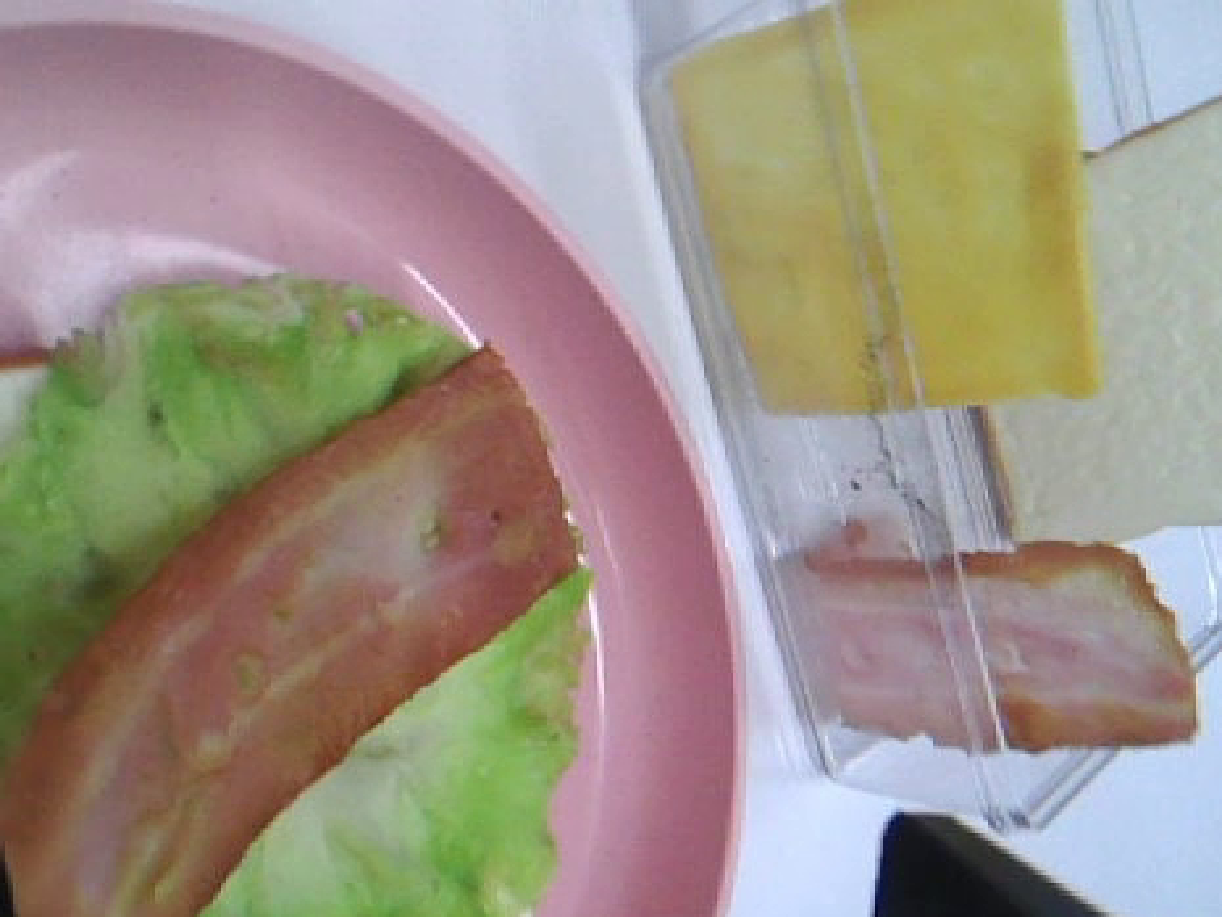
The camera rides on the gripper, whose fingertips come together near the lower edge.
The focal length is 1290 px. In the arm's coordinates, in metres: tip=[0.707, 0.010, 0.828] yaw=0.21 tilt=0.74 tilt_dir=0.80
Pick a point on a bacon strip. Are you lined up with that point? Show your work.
Bacon strip: at (384, 553)
Going straight down, the gripper lands at: (169, 828)
Error right in the image ≈ 0.039 m
Error up in the image ≈ 0.036 m
Image right, in the arm's axes = (cos(yaw), sin(yaw)) = (cos(0.21), sin(0.21)) = (0.978, 0.208)
Image up, in the arm's axes = (-sin(yaw), cos(yaw)) = (-0.208, 0.978)
Move = error right × image right + error up × image up = 0.039 × (0.978, 0.208) + 0.036 × (-0.208, 0.978) = (0.031, 0.043) m
Target = tip + move = (0.707, 0.010) + (0.031, 0.043) = (0.738, 0.053) m
Distance to move = √(0.031² + 0.043²) = 0.053 m
Lined up (within 0.02 m)? 0.053 ≥ 0.02, so no
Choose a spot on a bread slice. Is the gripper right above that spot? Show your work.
Bread slice: at (1173, 445)
Going straight down, the gripper lands at: (169, 828)
Error right in the image ≈ 0.272 m
Error up in the image ≈ 0.072 m
Image right, in the arm's axes = (cos(yaw), sin(yaw)) = (cos(0.21), sin(0.21)) = (0.978, 0.208)
Image up, in the arm's axes = (-sin(yaw), cos(yaw)) = (-0.208, 0.978)
Move = error right × image right + error up × image up = 0.272 × (0.978, 0.208) + 0.072 × (-0.208, 0.978) = (0.251, 0.127) m
Target = tip + move = (0.707, 0.010) + (0.251, 0.127) = (0.958, 0.137) m
Distance to move = √(0.251² + 0.127²) = 0.281 m
Lined up (within 0.02 m)? 0.281 ≥ 0.02, so no
